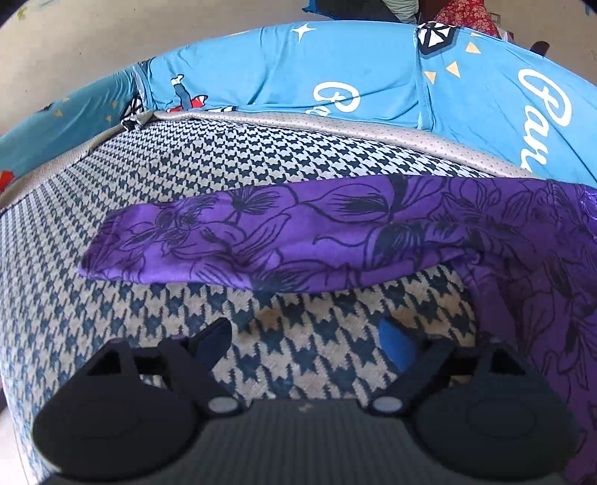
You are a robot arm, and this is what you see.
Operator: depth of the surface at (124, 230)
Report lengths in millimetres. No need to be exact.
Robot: 228 mm
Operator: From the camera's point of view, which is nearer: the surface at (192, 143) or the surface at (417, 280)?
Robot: The surface at (417, 280)
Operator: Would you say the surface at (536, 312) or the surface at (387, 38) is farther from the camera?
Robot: The surface at (387, 38)
